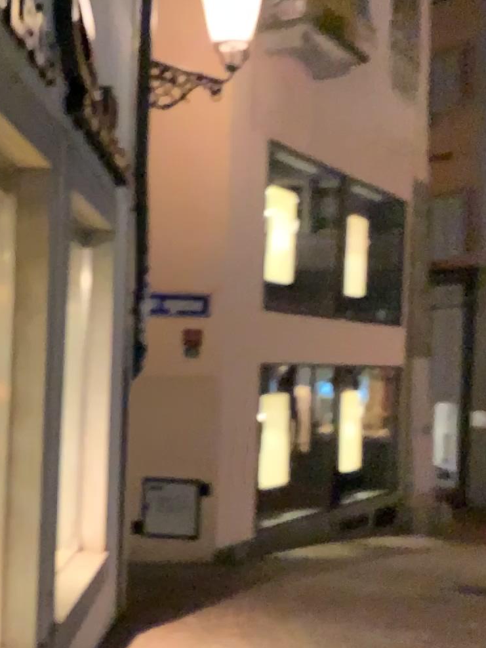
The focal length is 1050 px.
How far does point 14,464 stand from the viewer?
4160 mm

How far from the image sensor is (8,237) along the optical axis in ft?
13.1

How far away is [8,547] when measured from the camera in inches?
166

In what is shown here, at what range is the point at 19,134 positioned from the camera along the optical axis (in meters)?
3.39

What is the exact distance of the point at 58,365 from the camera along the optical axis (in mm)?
4152
